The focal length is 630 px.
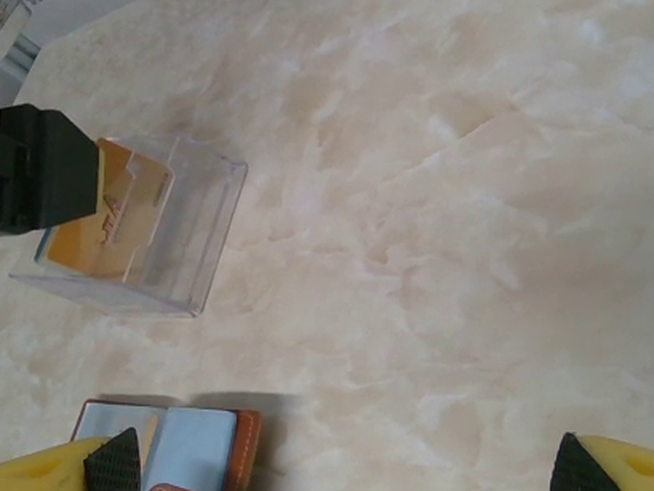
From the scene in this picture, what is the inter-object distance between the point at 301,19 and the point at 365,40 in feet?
0.259

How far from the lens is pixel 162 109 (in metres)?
0.518

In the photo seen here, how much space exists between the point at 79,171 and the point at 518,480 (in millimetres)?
250

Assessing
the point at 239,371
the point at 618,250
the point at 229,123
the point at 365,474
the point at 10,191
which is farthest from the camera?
the point at 229,123

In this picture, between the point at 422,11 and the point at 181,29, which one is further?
the point at 181,29

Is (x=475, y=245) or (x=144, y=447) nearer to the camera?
(x=475, y=245)

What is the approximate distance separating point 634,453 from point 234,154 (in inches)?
14.67

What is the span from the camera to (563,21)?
1.021ft

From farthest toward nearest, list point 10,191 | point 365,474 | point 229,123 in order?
point 229,123
point 10,191
point 365,474

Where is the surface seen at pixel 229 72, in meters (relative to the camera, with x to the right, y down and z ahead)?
(-0.075, -0.133, 0.482)

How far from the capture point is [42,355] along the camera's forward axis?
457 mm

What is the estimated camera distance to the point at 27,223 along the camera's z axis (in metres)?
0.300

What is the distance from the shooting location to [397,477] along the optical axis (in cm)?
25.8

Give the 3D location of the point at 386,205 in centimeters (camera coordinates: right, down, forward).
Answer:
(3.1, -2.1, 32.7)

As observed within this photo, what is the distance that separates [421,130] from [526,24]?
0.255ft

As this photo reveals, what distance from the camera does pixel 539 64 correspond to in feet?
1.014

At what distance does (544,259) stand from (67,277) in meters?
0.272

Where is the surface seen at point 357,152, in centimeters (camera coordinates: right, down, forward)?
(1.7, -5.3, 35.8)

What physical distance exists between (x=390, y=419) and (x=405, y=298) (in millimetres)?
56

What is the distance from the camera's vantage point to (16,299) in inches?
20.41

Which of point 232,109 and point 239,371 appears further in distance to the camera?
point 232,109

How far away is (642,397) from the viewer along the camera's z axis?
0.713 feet

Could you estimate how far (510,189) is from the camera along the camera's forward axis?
0.287 metres
